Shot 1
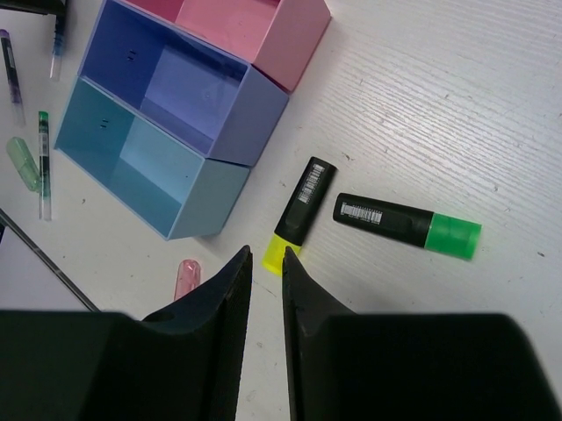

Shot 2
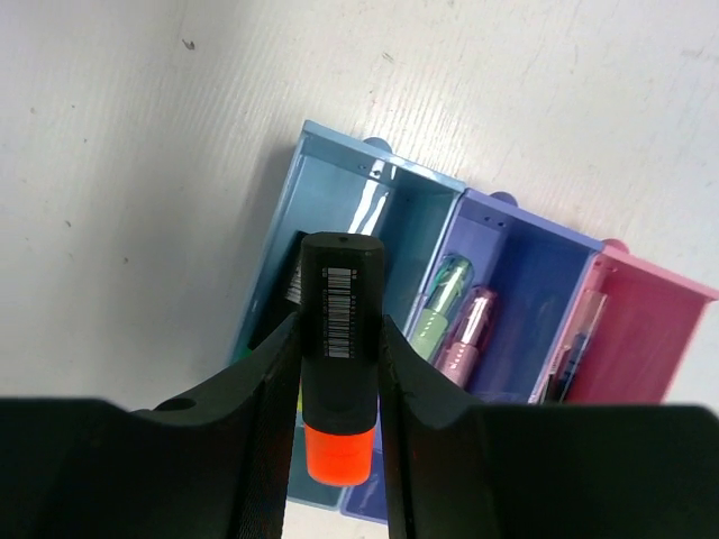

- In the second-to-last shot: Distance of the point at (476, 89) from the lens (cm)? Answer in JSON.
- {"answer_cm": 24.3}
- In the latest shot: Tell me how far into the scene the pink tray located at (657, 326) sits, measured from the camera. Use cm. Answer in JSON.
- {"answer_cm": 24.6}
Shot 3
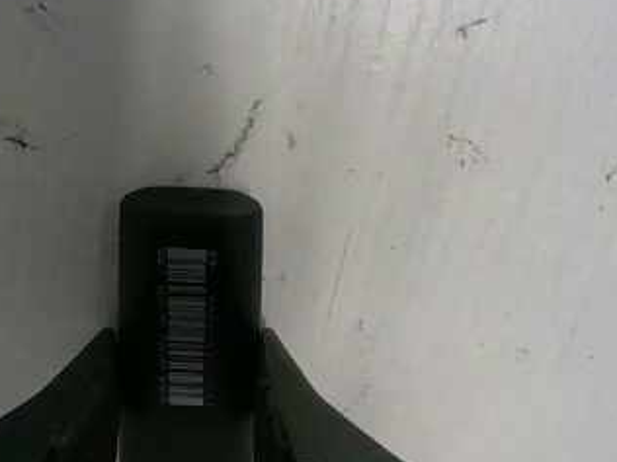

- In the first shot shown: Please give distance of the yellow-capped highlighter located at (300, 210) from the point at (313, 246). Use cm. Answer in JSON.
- {"answer_cm": 3.4}
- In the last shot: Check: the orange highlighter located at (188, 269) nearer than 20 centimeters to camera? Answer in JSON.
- {"answer": true}
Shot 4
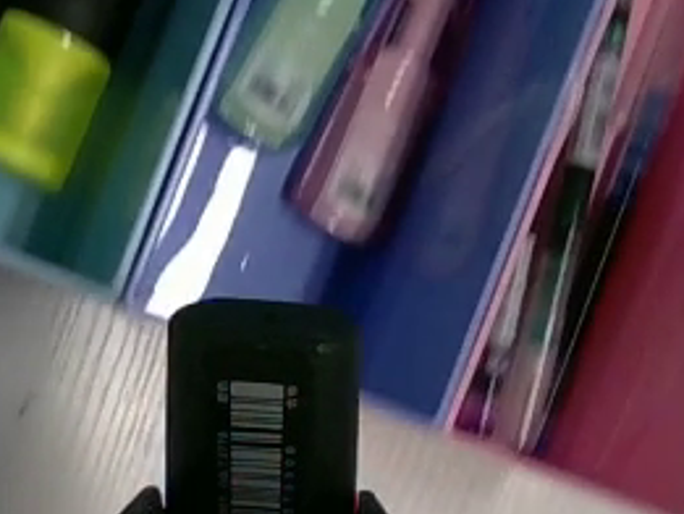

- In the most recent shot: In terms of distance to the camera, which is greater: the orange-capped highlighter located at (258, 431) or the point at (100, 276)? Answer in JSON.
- {"answer": "point at (100, 276)"}
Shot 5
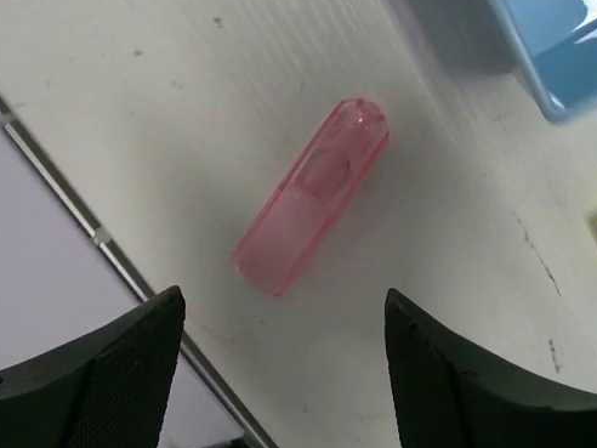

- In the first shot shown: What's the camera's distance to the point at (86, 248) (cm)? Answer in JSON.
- {"answer_cm": 41.9}
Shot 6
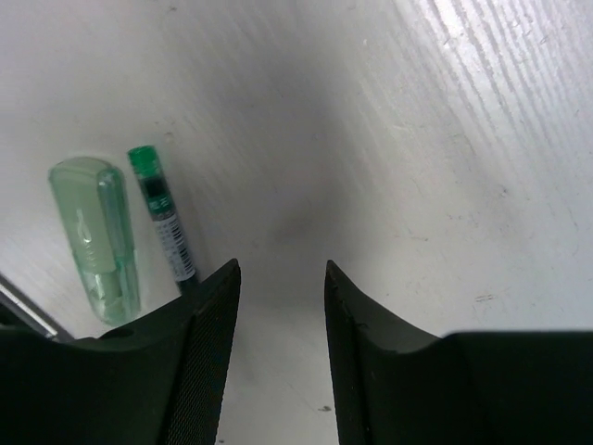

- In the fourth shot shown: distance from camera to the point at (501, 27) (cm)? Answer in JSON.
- {"answer_cm": 26.5}
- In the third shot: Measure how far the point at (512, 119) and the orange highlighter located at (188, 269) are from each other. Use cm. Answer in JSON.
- {"answer_cm": 5.9}
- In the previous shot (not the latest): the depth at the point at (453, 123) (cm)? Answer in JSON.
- {"answer_cm": 15.9}
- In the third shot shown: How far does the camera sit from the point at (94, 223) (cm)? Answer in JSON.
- {"answer_cm": 13.1}
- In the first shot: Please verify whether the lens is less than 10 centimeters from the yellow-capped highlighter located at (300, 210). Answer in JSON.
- {"answer": false}
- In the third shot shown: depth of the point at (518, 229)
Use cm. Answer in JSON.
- {"answer_cm": 14.2}
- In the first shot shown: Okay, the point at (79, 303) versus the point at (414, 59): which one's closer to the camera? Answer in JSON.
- {"answer": "point at (414, 59)"}
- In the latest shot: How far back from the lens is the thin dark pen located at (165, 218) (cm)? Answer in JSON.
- {"answer_cm": 14.8}
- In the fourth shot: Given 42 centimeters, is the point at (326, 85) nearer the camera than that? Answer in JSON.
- {"answer": true}
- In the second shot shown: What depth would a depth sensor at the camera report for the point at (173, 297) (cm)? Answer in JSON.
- {"answer_cm": 25.4}
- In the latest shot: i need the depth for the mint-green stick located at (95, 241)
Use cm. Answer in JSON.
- {"answer_cm": 15.4}
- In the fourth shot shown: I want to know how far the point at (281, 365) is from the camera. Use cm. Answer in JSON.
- {"answer_cm": 12.8}
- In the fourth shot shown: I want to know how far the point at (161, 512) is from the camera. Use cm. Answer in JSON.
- {"answer_cm": 13.4}
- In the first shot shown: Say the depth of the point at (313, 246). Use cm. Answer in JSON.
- {"answer_cm": 29.6}
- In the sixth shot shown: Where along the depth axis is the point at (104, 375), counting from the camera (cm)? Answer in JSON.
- {"answer_cm": 4.7}
